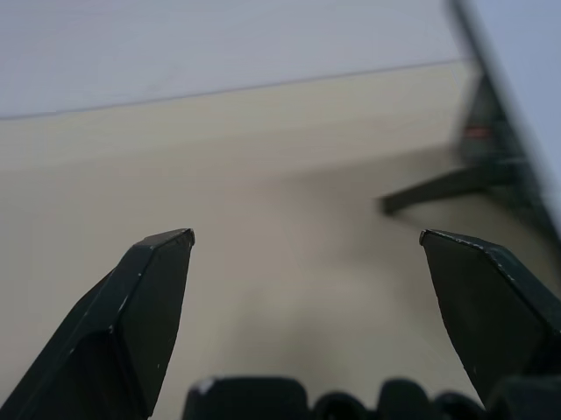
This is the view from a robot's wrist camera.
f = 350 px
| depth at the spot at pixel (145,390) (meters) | 0.07 |
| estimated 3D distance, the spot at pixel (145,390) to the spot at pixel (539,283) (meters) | 0.08 |
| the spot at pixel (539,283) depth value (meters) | 0.07 |
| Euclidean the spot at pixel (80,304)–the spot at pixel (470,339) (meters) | 0.08 |
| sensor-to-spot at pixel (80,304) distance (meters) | 0.06 |
